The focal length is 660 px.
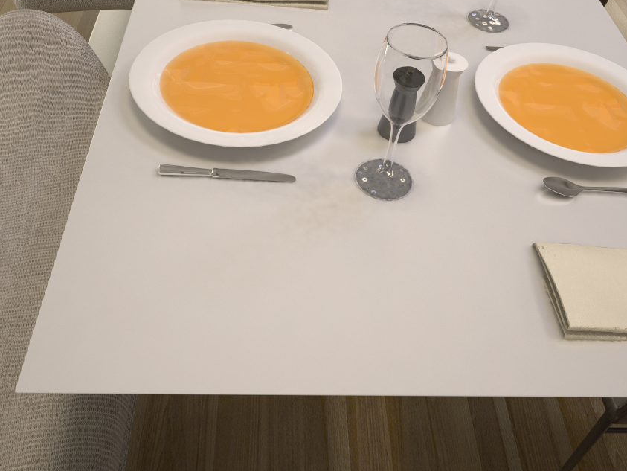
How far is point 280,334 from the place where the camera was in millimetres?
746

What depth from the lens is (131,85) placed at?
0.95m

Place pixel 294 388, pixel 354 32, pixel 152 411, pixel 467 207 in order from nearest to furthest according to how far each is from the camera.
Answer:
pixel 294 388
pixel 467 207
pixel 354 32
pixel 152 411

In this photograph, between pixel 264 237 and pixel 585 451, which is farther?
pixel 585 451

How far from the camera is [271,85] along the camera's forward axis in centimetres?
101

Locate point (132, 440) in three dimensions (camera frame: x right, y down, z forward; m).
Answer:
(-0.38, 0.43, 1.43)

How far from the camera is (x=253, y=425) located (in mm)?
1478

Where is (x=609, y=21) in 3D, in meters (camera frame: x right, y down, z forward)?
(0.60, -0.43, 1.29)

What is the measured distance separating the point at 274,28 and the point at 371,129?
260 mm

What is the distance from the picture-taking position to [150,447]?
143 centimetres

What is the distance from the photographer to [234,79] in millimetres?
1011

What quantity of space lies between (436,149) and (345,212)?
20cm

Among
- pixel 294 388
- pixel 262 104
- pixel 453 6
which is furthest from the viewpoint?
pixel 453 6

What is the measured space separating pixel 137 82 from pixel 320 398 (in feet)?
2.86

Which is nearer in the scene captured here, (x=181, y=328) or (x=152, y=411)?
(x=181, y=328)

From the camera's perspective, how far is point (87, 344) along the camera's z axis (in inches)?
28.2

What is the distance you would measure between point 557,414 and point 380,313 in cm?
98

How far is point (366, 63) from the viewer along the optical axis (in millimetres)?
1107

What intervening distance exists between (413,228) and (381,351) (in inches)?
7.7

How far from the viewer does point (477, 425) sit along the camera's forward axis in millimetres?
1527

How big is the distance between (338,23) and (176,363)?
2.39ft

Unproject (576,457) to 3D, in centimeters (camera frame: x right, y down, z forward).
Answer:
(49, 41, 125)

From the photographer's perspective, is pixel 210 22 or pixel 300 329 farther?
pixel 210 22
